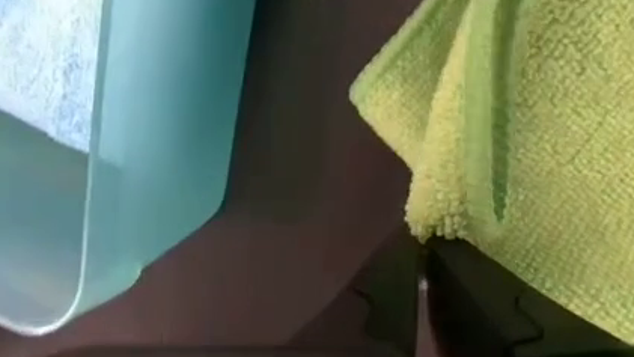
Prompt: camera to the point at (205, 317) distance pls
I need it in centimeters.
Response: 18.8

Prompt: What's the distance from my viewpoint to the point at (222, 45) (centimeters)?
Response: 14.6

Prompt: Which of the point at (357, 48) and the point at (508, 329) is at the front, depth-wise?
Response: point at (508, 329)

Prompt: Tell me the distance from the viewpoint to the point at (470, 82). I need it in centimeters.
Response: 11.3

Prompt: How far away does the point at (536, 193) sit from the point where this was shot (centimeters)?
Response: 11.8

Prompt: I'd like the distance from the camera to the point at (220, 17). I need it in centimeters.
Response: 14.1

